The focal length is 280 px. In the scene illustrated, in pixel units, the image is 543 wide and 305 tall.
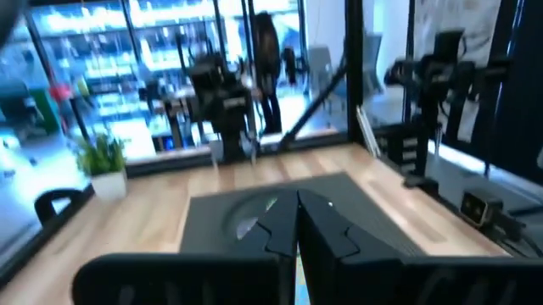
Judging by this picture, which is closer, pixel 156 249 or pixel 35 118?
pixel 156 249

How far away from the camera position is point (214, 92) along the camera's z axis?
0.581 meters

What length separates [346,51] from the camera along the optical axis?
2.390 ft

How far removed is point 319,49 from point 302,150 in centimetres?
317.5

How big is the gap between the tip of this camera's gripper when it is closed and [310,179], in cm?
53.8

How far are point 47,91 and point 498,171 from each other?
5.193 meters

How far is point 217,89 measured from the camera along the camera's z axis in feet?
1.944

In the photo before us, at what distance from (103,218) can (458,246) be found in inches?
25.53

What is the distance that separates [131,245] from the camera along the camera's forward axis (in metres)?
0.478

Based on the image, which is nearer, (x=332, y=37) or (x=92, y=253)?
(x=92, y=253)

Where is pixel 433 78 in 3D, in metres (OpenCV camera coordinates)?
(0.413, -0.200, 0.705)

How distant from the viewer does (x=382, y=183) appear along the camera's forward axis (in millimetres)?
584

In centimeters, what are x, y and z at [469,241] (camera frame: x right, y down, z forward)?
(28.7, 12.7, 39.8)

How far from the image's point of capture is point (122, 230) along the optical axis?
0.524 metres

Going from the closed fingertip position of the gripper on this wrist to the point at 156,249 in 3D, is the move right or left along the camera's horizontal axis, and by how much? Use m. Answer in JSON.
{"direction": "left", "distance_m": 0.207}

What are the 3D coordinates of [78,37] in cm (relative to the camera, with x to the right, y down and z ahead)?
(-251.4, -152.2, 350.7)

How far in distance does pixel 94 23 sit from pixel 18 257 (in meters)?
4.114

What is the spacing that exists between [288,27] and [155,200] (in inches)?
137.85

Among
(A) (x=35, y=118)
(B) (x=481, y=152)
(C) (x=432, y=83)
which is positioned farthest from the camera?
(A) (x=35, y=118)

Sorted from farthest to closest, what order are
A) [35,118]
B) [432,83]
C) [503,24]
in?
[35,118] → [503,24] → [432,83]

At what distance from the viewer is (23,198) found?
276.5 centimetres

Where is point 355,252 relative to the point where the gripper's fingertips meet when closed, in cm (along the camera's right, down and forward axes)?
(0.8, 0.2, -5.0)

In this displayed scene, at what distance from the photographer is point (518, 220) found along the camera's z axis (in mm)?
372

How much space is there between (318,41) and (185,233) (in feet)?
12.098

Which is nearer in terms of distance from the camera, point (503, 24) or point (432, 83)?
point (432, 83)

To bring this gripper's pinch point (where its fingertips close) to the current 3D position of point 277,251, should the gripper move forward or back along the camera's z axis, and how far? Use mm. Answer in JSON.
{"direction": "back", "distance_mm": 49}

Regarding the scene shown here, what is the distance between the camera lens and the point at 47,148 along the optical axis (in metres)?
4.282
